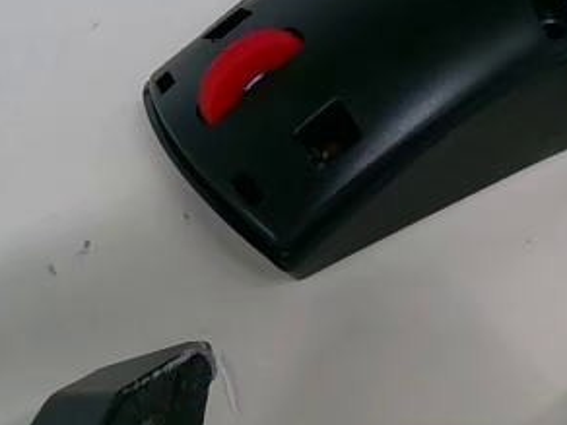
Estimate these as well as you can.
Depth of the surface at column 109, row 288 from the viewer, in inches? Its depth is about 5.5 inches.
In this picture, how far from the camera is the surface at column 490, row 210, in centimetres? The camera is 14.1 centimetres from the surface at column 490, row 210.
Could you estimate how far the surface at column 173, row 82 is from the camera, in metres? About 0.150 metres from the camera.
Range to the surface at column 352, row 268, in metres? Looks like 0.136 metres.
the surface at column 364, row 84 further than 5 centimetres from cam yep
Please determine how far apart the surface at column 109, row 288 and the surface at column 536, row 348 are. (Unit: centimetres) roughly 7.5 centimetres
